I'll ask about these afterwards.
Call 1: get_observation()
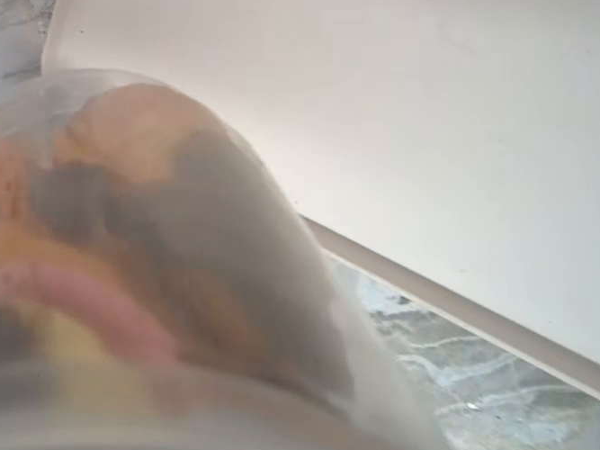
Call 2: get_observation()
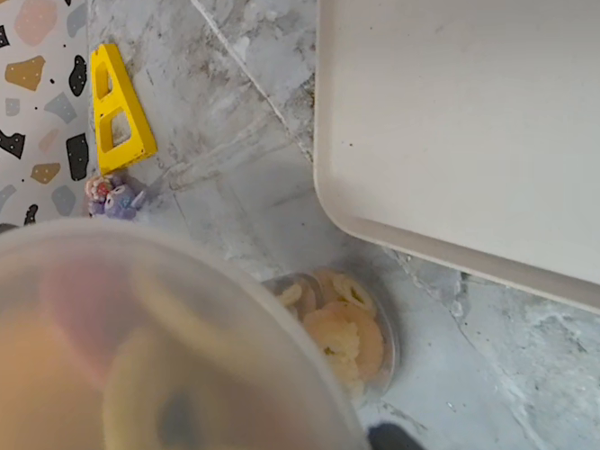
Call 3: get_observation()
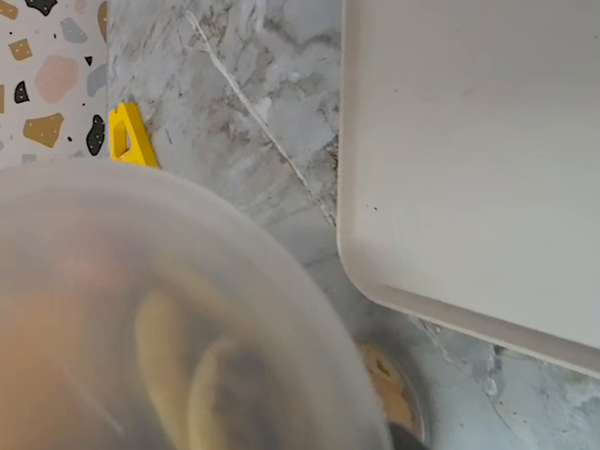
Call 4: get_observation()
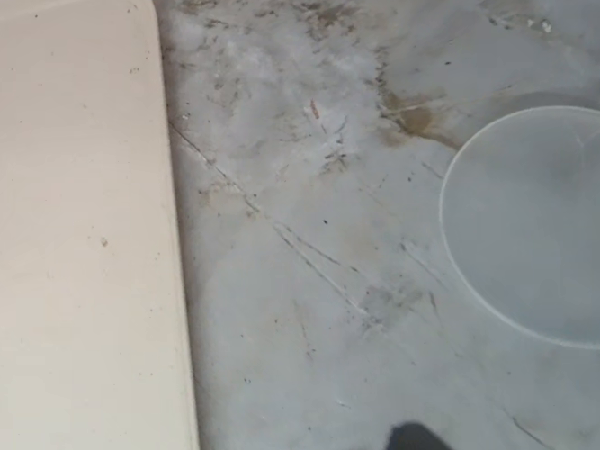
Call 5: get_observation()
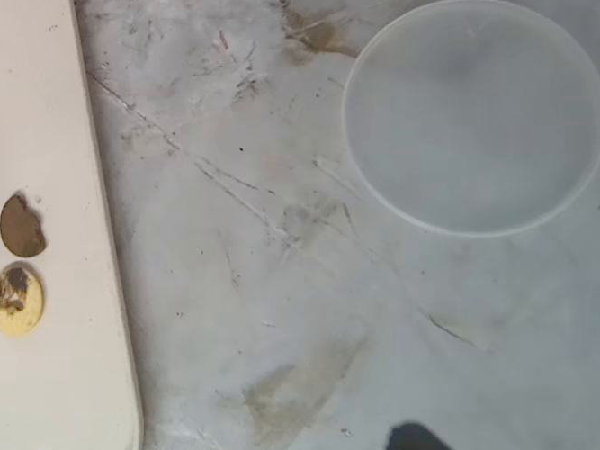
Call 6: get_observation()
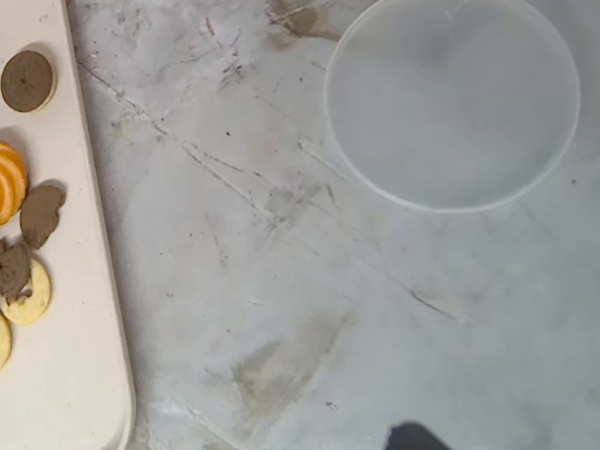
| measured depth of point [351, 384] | 27.4 centimetres |
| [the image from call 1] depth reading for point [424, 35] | 31.5 centimetres |
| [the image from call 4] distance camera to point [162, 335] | 28.9 centimetres |
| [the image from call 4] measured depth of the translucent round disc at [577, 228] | 28.1 centimetres |
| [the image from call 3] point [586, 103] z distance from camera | 34.8 centimetres |
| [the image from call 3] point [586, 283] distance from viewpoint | 36.0 centimetres |
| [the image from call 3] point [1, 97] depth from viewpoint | 65.0 centimetres |
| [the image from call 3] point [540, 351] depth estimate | 37.4 centimetres |
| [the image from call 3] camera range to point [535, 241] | 37.3 centimetres |
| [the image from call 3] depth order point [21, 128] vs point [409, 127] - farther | Point [21, 128] |
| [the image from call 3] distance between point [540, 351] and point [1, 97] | 56.6 centimetres |
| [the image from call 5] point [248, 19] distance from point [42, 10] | 11.0 centimetres |
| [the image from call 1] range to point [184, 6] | 35.5 centimetres |
